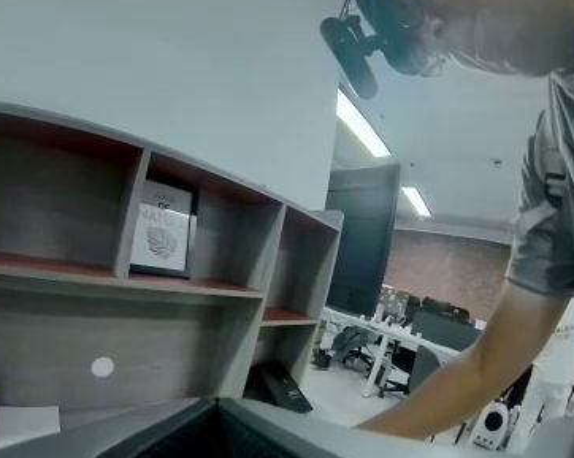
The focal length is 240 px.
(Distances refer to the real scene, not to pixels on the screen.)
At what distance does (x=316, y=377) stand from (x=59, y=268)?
9.309ft

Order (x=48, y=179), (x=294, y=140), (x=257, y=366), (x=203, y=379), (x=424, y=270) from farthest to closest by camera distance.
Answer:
1. (x=424, y=270)
2. (x=294, y=140)
3. (x=257, y=366)
4. (x=203, y=379)
5. (x=48, y=179)

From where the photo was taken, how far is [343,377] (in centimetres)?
263.3

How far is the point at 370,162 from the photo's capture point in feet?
11.70

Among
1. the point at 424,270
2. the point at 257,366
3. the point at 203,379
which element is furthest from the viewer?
the point at 424,270

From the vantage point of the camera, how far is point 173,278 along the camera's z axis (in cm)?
43.3

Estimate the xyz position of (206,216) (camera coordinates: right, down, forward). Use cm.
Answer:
(-18.2, -3.4, 54.0)

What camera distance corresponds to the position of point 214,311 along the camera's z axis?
0.56 m

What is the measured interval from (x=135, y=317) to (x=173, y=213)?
24.3cm

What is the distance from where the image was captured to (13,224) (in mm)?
240

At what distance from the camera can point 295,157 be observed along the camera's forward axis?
0.78 metres

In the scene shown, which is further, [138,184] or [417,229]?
[417,229]

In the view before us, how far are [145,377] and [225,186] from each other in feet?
1.59

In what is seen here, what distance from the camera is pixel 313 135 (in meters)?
0.85

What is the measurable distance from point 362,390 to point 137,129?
3.07 meters

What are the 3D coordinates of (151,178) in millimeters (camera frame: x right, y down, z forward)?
(-262, -113, 432)

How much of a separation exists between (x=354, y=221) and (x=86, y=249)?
3.677 ft

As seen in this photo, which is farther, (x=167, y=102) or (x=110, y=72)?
(x=167, y=102)

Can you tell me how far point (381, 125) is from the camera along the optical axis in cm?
275.7

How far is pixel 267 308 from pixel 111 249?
47.1 cm

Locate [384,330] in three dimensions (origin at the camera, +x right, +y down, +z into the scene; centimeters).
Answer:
(102.3, 96.1, 231.1)

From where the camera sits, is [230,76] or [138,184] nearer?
[138,184]

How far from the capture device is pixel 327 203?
1.34 m
